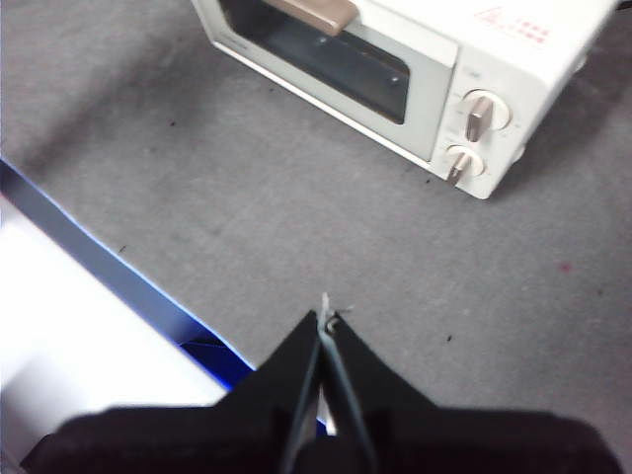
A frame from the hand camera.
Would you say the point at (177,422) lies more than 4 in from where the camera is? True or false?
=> False
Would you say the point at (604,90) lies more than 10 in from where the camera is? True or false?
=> True
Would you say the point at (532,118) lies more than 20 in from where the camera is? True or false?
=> False
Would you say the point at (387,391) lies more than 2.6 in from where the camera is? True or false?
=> True
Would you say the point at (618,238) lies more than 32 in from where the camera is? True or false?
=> False
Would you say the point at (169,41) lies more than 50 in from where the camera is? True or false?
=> False
